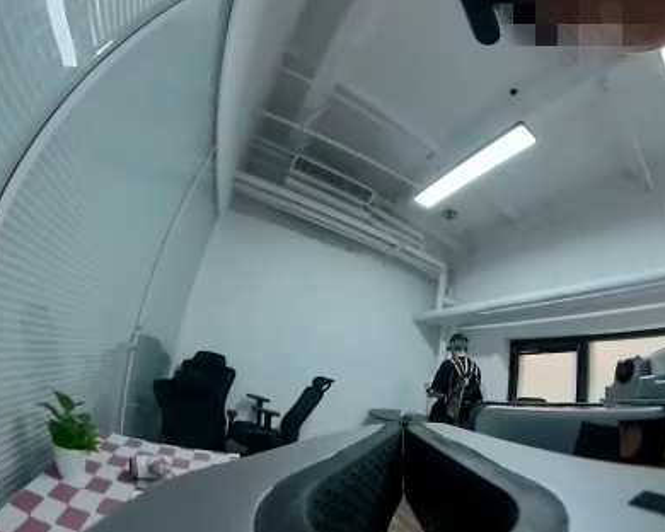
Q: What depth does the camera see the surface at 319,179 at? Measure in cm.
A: 260
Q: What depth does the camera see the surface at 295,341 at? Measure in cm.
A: 286
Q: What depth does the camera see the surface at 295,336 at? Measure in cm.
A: 287
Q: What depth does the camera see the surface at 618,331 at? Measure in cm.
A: 144
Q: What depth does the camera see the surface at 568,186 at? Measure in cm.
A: 199
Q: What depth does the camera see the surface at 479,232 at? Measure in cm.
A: 323
